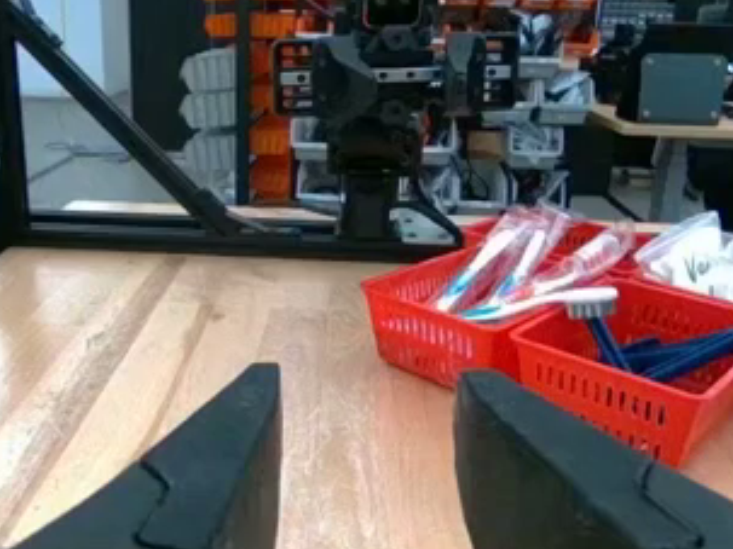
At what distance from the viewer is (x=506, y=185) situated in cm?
239.9

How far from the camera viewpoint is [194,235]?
29.86 inches

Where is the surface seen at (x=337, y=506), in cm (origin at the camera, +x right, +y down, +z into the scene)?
(-1.6, 11.7, 39.7)

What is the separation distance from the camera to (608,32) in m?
2.41

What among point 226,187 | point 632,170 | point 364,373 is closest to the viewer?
point 364,373

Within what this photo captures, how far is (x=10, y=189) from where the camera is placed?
0.73 metres

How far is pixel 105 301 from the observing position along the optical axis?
2.064 ft

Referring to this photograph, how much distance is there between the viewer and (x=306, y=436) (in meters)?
0.46

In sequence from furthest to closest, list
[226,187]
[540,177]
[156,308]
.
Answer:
[226,187] > [540,177] > [156,308]

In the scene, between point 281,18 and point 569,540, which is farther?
point 281,18

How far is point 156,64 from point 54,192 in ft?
2.69

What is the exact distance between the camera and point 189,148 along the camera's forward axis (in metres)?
2.83

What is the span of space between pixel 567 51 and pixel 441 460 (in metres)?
2.02

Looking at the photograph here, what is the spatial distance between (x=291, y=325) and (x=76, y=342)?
0.530ft

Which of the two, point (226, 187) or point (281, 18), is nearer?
point (281, 18)

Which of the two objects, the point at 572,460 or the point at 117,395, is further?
the point at 117,395

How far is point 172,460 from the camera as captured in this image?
0.07 meters

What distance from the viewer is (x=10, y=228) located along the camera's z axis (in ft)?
2.44

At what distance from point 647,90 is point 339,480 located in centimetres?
199.7

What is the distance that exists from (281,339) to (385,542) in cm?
23.1

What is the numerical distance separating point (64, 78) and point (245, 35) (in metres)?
1.99

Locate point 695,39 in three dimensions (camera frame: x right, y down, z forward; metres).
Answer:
(0.876, -0.632, 2.182)

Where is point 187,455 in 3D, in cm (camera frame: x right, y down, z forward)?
(-1.7, 1.7, 7.4)
